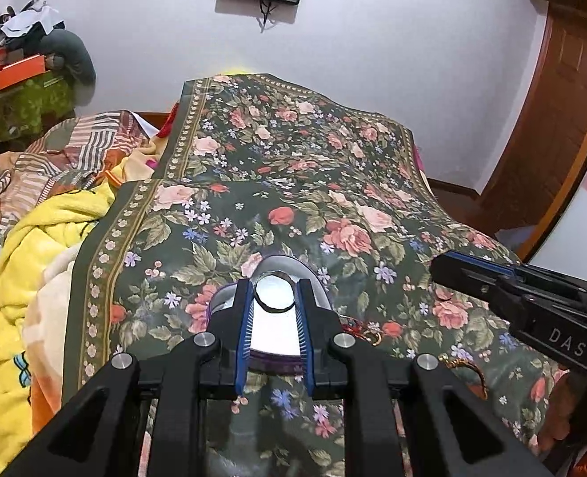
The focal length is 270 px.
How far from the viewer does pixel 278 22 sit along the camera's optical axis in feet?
3.46

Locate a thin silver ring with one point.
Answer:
[275,296]

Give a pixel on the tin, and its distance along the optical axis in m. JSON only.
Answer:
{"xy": [275, 333], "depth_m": 0.190}

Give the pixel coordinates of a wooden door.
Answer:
[549,111]

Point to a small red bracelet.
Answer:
[356, 326]

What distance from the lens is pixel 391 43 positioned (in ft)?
3.83

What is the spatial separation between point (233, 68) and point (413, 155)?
1.01m

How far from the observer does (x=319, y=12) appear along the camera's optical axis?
40.46 inches

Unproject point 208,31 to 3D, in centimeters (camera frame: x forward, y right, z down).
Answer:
(102.5, -41.2, -102.9)

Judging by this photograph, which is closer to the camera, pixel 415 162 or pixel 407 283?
pixel 407 283

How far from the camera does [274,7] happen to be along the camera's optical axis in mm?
990

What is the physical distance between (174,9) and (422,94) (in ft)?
4.97

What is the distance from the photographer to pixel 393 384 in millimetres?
66

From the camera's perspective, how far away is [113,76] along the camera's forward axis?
3.466 ft

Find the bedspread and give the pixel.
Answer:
(319,182)

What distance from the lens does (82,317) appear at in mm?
183

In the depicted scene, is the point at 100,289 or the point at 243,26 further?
the point at 243,26

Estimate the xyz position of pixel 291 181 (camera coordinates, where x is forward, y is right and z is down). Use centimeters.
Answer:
(40.3, -0.3, -8.5)

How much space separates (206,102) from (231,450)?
0.64m

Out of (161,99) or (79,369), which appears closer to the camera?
(79,369)

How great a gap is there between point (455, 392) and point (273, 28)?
1496 millimetres

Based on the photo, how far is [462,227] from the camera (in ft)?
1.34
